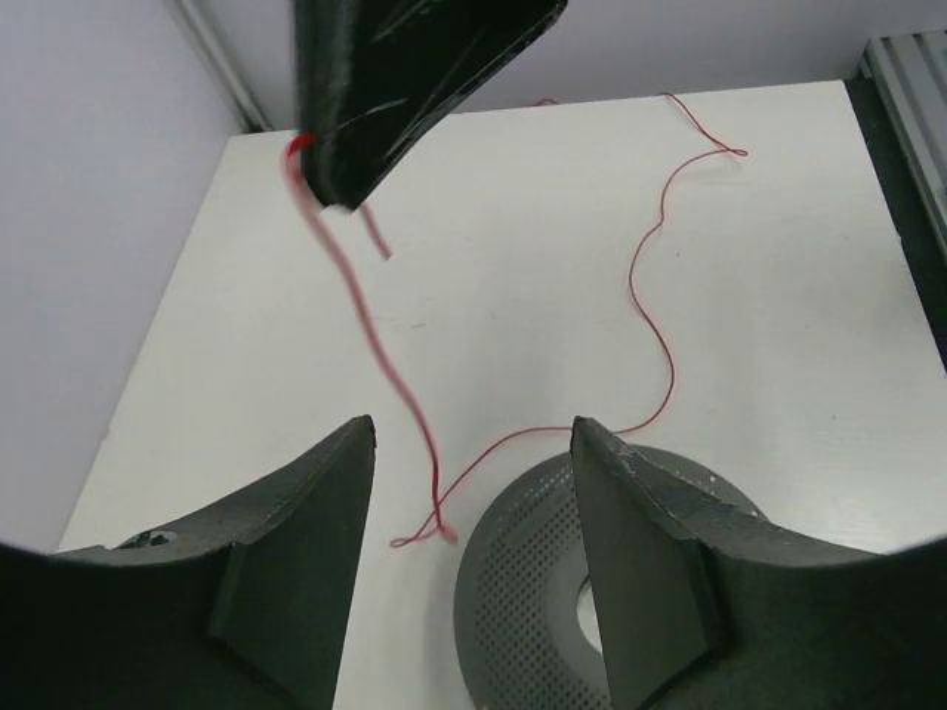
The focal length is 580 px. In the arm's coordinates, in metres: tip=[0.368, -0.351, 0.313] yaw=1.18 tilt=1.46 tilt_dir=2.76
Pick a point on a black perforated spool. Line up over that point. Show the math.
Black perforated spool: pixel (524, 651)
Spot straight below the gripper: (537, 602)
Offset right in the image ≈ -0.009 m
Offset up in the image ≈ -0.026 m
Image right, in the arm's axes = (cos(yaw), sin(yaw)) = (cos(1.18), sin(1.18)) = (0.381, 0.925)
Image up, in the arm's axes = (-sin(yaw), cos(yaw)) = (-0.925, 0.381)
Move = offset right × image right + offset up × image up = -0.009 × (0.381, 0.925) + (-0.026) × (-0.925, 0.381) = (0.021, -0.018) m
Target = tip + move = (0.368, -0.351) + (0.021, -0.018) = (0.389, -0.369) m
Length of the move = √(0.021² + (-0.018)²) = 0.028 m
Lined up already (within 0.02 m)? 0.028 ≥ 0.02, so no
